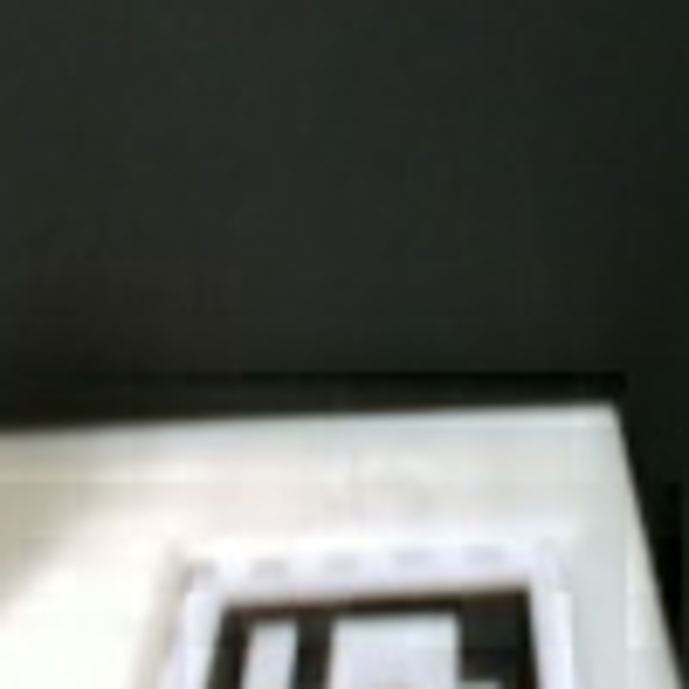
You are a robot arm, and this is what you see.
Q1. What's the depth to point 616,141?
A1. 8.6 cm

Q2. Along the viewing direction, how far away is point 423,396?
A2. 9.2 cm

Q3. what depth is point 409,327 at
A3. 9.1 cm

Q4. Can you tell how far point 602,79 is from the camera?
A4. 8.6 cm

